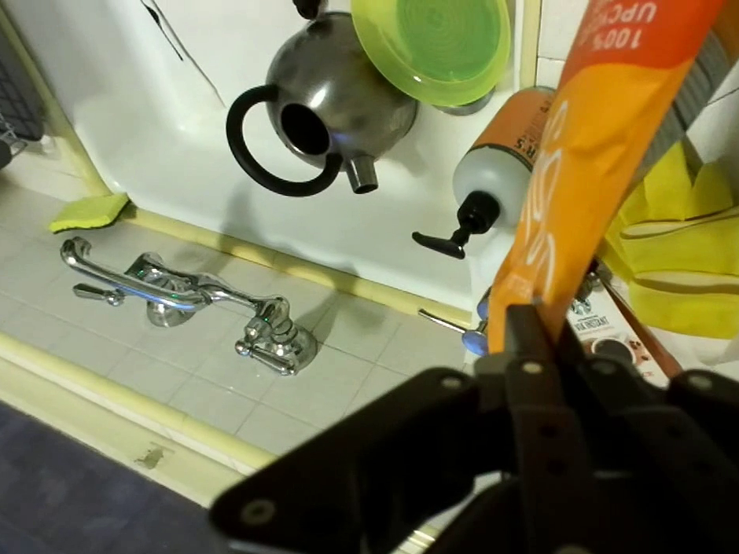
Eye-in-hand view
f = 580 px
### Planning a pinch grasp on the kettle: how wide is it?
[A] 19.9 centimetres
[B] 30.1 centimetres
[A] 19.9 centimetres

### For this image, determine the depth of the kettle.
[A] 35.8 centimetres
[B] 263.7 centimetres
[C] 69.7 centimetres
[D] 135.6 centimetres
[C] 69.7 centimetres

